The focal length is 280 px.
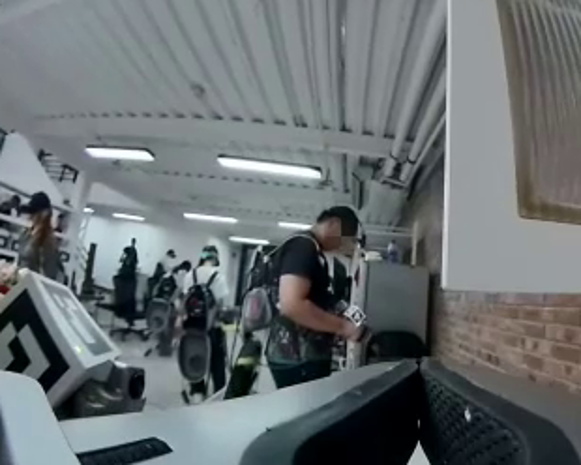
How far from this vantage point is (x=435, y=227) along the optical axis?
209.7cm

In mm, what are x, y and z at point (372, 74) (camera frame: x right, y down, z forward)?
(548, -1238, 1963)

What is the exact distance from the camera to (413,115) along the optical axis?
1.780 metres

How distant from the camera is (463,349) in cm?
129.8

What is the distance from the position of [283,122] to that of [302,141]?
0.289 meters

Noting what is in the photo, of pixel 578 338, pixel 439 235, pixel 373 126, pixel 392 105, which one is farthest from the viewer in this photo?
pixel 373 126

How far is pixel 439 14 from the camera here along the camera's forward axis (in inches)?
37.58

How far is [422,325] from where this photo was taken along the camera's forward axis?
74.37 inches

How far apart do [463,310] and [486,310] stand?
29.1 cm

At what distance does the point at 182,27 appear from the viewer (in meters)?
1.998

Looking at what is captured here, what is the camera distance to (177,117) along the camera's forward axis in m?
3.428

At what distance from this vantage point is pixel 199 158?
407.7cm

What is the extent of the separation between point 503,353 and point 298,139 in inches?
107.25

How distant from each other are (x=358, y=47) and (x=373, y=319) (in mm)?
1974

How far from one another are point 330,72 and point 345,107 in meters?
0.471

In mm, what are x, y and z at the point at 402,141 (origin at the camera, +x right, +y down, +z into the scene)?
(864, -755, 2110)

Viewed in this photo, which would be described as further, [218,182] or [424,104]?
[218,182]

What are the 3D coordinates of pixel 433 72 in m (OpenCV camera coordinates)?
(0.840, -1.059, 1.496)

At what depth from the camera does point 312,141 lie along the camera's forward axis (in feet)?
9.759

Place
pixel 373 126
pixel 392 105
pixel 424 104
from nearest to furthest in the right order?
pixel 424 104 → pixel 392 105 → pixel 373 126

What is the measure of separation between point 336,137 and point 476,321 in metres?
2.321

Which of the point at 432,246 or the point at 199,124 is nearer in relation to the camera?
the point at 432,246

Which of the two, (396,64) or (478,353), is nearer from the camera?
(478,353)
